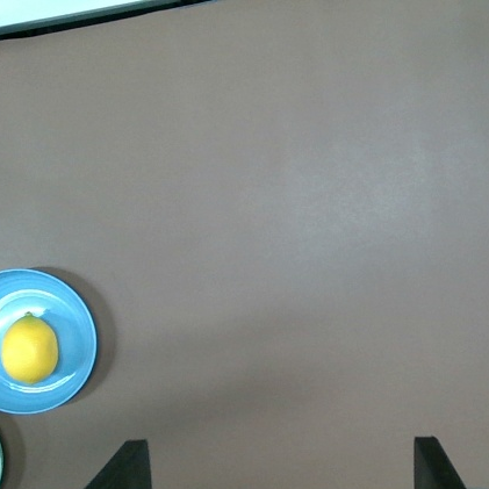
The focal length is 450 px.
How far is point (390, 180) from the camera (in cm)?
62.4
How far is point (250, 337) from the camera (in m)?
0.63
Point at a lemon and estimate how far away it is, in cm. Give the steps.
Position in the image: (29, 342)
Opposite edges: (8, 329), (51, 372)
Apparent size = √((51 − 8)² + (372 − 329)²) = 61 px
True size ≈ 7.5 cm
Distance = focal length × true size ÷ apparent size = 450 × 7.5 ÷ 61 = 55.3 cm
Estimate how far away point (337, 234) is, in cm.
62.6
